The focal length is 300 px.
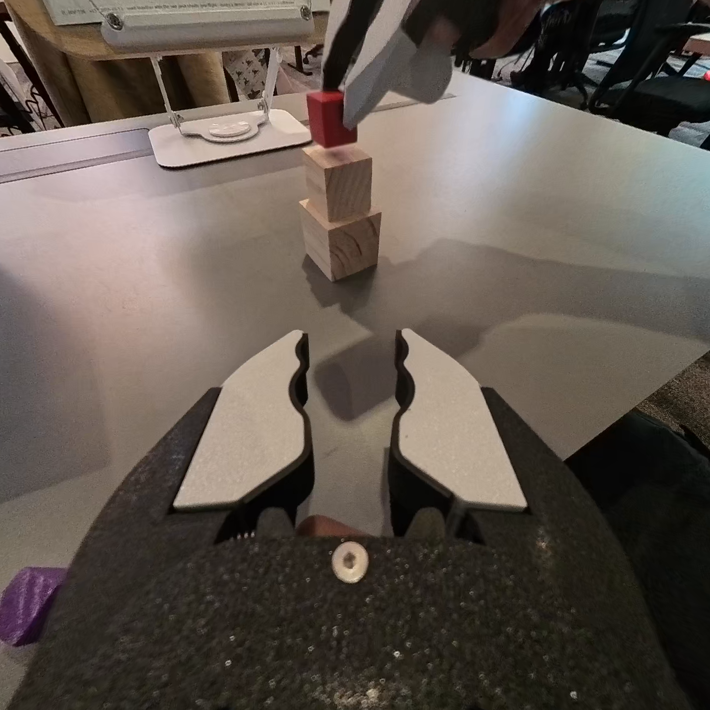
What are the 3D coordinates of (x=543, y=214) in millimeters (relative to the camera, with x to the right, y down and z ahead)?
(210, -156, 331)

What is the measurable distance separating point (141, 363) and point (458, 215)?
33.5 centimetres

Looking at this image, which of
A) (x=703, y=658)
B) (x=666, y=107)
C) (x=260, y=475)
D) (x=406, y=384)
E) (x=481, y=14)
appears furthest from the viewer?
(x=666, y=107)

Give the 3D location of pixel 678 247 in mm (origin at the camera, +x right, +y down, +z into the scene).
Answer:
(321, -107, 296)

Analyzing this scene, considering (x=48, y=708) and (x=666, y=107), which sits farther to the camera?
(x=666, y=107)

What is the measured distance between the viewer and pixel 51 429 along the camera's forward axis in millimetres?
185

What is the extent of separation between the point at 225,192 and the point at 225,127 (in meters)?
0.18

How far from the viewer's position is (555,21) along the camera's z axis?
2602 mm

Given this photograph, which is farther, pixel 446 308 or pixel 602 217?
pixel 602 217

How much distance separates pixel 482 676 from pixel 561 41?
439.8 cm

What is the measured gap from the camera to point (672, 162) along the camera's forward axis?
0.41 m

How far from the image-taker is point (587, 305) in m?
0.25

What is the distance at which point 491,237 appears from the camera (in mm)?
306

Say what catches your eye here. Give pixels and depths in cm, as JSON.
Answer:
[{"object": "medium cube", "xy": [340, 184], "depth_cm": 21.3}, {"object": "purple cube", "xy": [26, 603], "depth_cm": 11.9}, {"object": "large cube", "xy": [341, 242], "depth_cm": 23.8}, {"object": "small red cube", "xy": [330, 119], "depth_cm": 18.8}, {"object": "grey table", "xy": [153, 307], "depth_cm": 24.7}]

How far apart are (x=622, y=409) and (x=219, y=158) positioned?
20.37 inches

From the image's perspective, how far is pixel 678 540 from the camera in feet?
0.85

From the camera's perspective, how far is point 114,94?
118.9cm

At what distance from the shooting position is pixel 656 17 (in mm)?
1398
